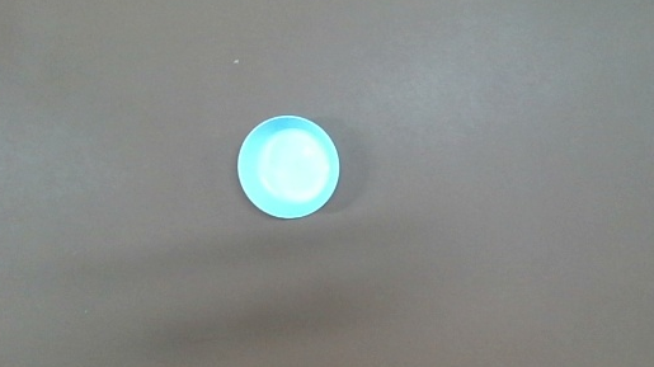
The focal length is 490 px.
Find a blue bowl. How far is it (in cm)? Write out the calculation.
Pixel: (288, 168)
Opposite edges: (288, 116), (288, 217)
Size in pixels = 217 - 116 = 101 px
Physical size ~ 12.0 cm
Depth = focal length * physical size / size in pixels = 490 * 12.0 / 101 = 58.2 cm
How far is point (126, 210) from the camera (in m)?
0.627
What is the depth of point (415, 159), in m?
0.600
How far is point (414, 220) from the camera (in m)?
0.614
